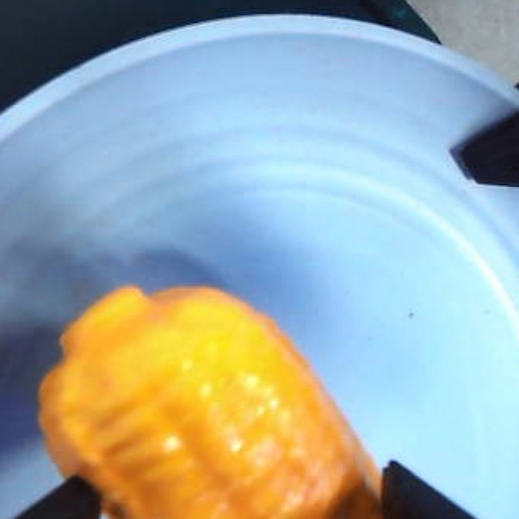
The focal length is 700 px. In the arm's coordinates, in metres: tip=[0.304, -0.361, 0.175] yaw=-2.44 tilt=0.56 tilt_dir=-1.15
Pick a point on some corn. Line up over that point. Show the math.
Corn: at (218, 471)
Where the gripper would land: (249, 484)
Error right in the image ≈ -0.007 m
Error up in the image ≈ 0.003 m
Image right, in the arm's axes = (cos(yaw), sin(yaw)) = (cos(-2.44), sin(-2.44)) = (-0.764, -0.645)
Image up, in the arm's axes = (-sin(yaw), cos(yaw)) = (0.645, -0.764)
Move = error right × image right + error up × image up = -0.007 × (-0.764, -0.645) + 0.003 × (0.645, -0.764) = (0.007, 0.002) m
New position = tip + move = (0.304, -0.361) + (0.007, 0.002) = (0.311, -0.359) m
Length of the move = √(0.007² + 0.002²) = 0.007 m
Lined up before the move (within 0.02 m)? 0.007 < 0.02, so yes
